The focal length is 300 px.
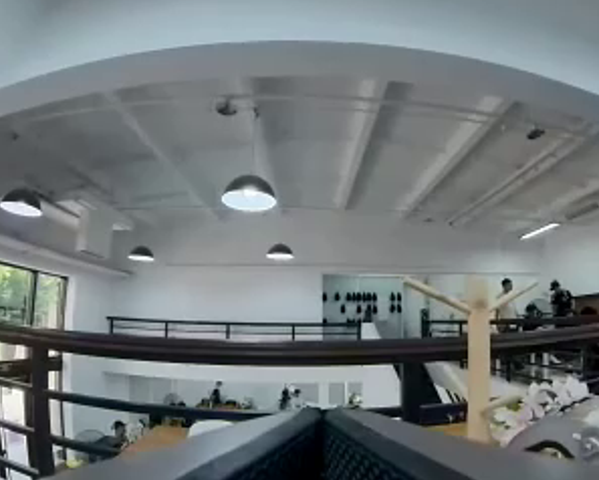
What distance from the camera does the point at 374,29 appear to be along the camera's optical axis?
1146mm

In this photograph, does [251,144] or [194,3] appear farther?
[251,144]

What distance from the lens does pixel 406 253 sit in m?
6.448

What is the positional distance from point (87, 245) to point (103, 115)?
1.769 meters

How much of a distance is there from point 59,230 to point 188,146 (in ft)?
9.212

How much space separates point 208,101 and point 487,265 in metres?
6.601

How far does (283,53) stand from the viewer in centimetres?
118.6

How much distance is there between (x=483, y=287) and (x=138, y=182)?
5.802 metres

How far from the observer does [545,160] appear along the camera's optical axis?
3796 mm

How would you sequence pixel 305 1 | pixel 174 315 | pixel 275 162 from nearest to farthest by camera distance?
pixel 305 1 → pixel 275 162 → pixel 174 315

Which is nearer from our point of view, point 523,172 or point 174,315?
point 523,172

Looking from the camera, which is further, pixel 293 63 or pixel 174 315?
pixel 174 315

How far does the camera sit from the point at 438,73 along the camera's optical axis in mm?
1216

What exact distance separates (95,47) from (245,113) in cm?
258.6

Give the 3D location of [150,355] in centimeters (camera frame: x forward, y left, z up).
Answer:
(89.2, 48.8, -36.9)

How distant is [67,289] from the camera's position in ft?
18.157

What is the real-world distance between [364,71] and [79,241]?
14.049 feet

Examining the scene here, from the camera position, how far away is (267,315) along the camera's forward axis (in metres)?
6.249

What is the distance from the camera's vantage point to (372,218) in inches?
262.92

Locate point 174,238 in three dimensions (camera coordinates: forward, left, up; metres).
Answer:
(6.665, 2.838, 0.046)

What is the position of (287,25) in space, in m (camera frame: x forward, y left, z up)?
(1.158, 0.060, 0.915)

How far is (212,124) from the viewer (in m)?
3.845

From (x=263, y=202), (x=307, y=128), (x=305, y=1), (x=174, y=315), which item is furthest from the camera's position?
(x=174, y=315)
